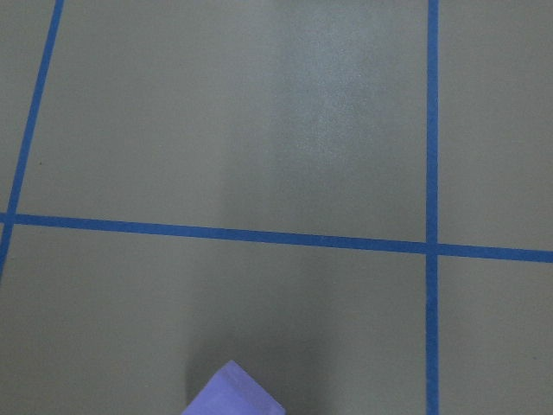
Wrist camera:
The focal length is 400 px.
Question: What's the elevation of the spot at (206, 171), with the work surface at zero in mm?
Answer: 0mm

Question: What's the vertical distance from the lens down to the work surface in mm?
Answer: 360mm

